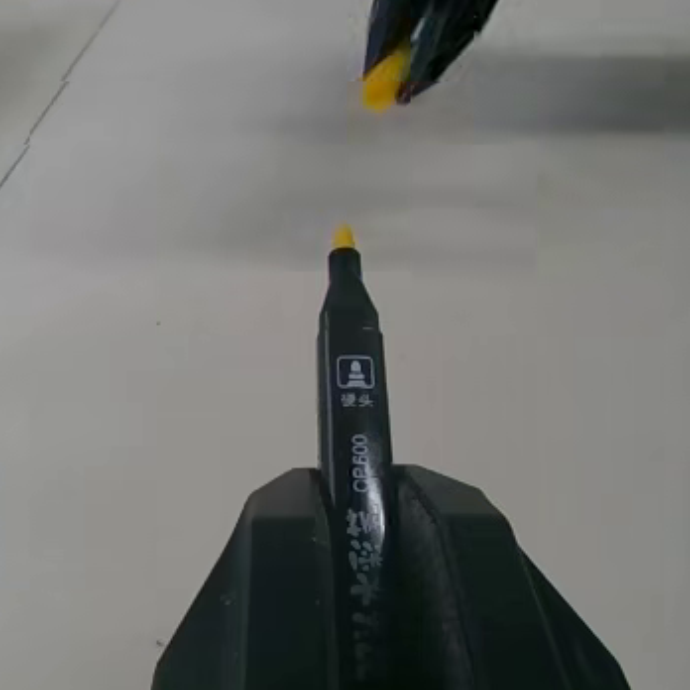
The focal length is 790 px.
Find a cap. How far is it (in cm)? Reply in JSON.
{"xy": [383, 88], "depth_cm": 28.5}
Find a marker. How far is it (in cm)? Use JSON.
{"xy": [353, 379], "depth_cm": 10.1}
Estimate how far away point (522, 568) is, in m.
0.070
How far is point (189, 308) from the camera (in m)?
0.282
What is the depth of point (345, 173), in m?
0.320
